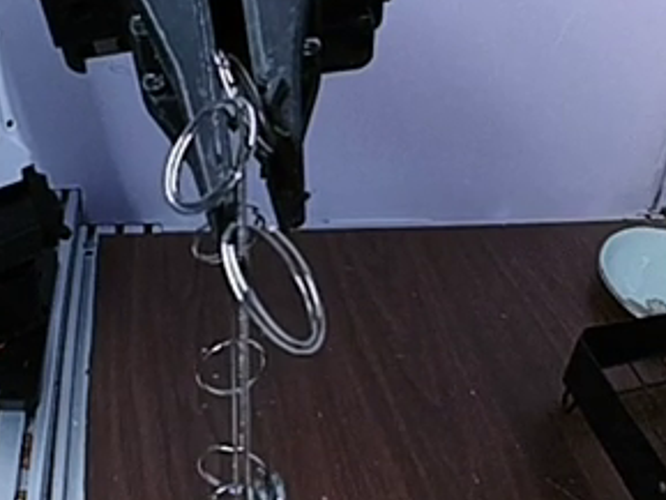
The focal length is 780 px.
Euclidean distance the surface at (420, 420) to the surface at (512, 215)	40.0cm.
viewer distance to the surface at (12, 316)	58.9cm.
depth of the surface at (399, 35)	76.7cm.
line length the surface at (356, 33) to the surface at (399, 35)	56.4cm.
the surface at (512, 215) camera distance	93.0cm.
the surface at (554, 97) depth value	84.6cm.
